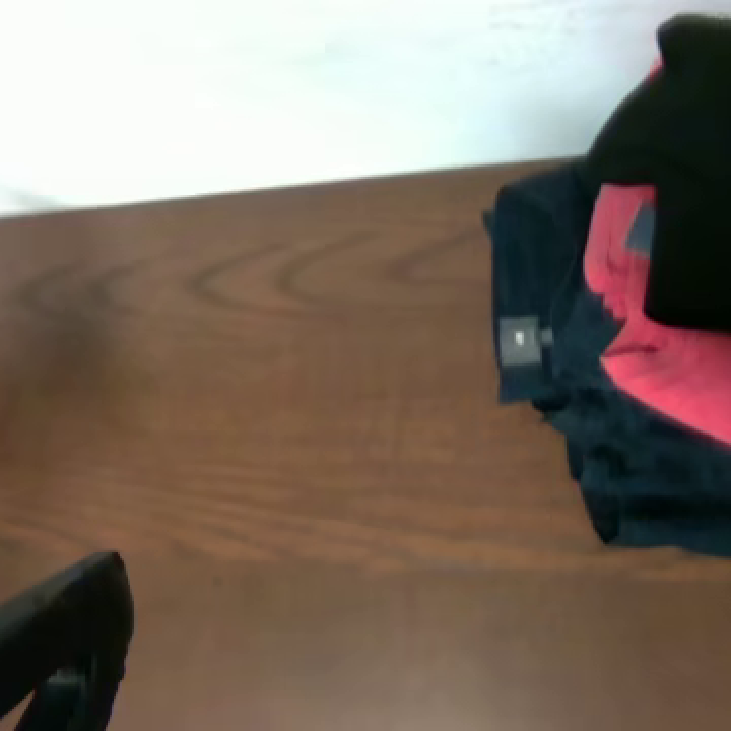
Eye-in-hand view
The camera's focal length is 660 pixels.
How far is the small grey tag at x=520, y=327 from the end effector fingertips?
My estimate: 0.39 metres.
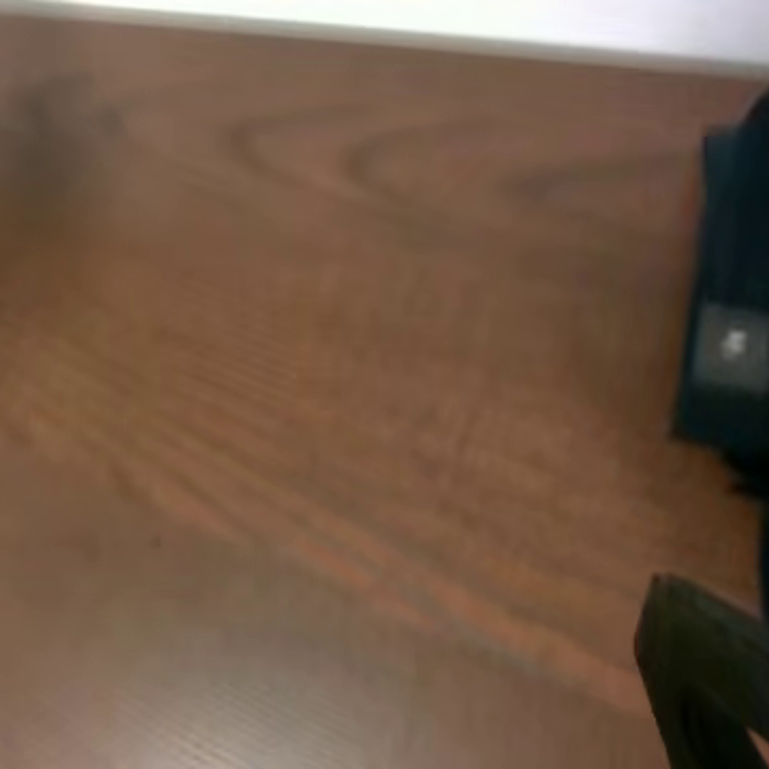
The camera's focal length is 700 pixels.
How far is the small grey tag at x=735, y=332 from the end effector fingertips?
My estimate: 0.28 metres.
